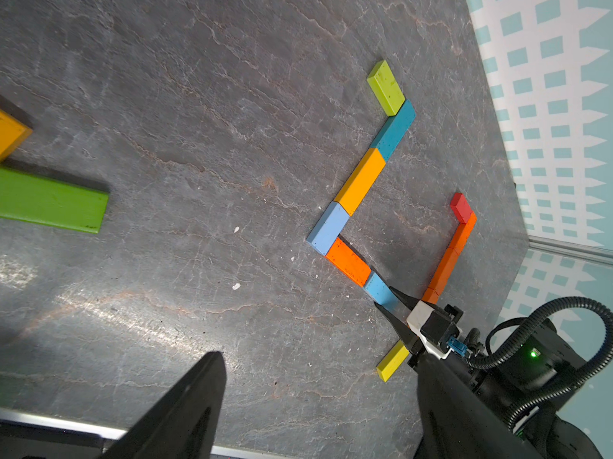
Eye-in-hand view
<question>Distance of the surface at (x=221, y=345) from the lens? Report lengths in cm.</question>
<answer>29.1 centimetres</answer>
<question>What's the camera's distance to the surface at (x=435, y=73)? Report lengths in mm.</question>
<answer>396 millimetres</answer>
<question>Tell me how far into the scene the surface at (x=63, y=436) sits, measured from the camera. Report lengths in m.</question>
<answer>0.231 metres</answer>
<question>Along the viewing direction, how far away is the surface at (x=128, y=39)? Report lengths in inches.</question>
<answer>7.9 inches</answer>
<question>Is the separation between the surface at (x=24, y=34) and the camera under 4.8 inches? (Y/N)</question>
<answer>N</answer>
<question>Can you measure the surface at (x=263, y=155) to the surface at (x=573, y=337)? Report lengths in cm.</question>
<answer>91.1 centimetres</answer>
